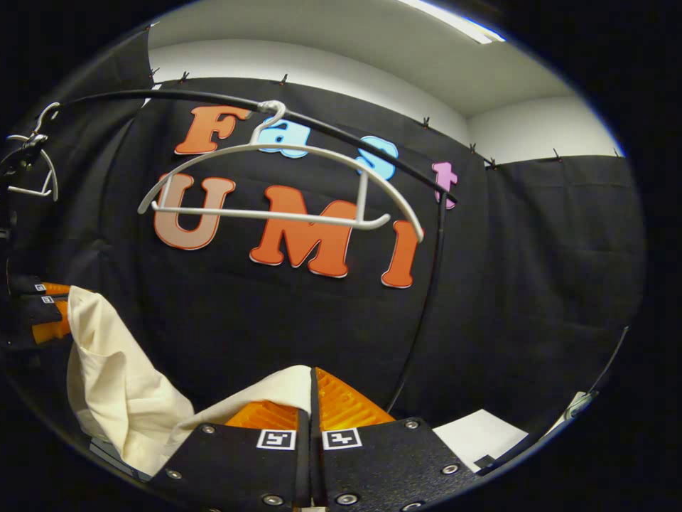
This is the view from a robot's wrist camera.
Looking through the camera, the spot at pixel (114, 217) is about 521 mm away.
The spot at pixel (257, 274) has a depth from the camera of 805 mm.
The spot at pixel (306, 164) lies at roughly 867 mm from the camera.
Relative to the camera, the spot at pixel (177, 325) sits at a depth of 690 mm.
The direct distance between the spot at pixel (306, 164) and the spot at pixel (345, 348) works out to 893 mm.
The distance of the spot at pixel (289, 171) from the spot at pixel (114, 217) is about 750 mm.
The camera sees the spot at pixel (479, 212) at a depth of 1203 mm.
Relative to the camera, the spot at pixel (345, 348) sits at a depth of 903 mm.
